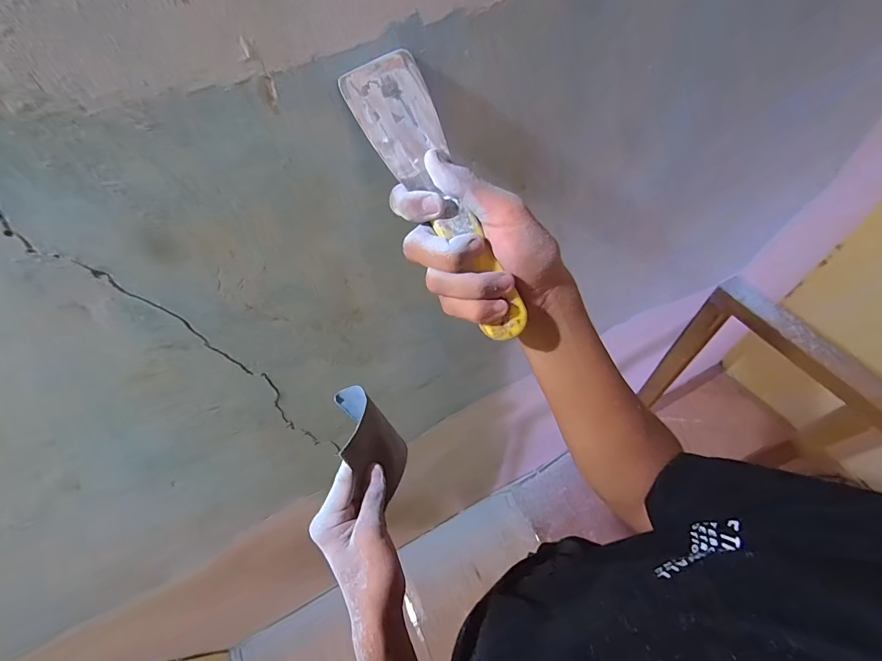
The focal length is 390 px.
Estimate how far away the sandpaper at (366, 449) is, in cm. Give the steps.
Edges: (354, 385), (387, 504)
Actual size across the line of sight ≈ 12.8 cm
Size in the image = √((387 − 354)² + (504 − 385)²) = 123 px
Depth = focal length × actual size / size in the image = 390 × 12.8 / 123 = 40.6 cm
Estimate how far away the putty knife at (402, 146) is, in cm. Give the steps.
Edges: (369, 61), (509, 340)
Actual size across the line of sight ≈ 20.0 cm
Size in the image = √((509 − 369)² + (340 − 61)²) = 312 px
Depth = focal length × actual size / size in the image = 390 × 20.0 / 312 = 25.0 cm
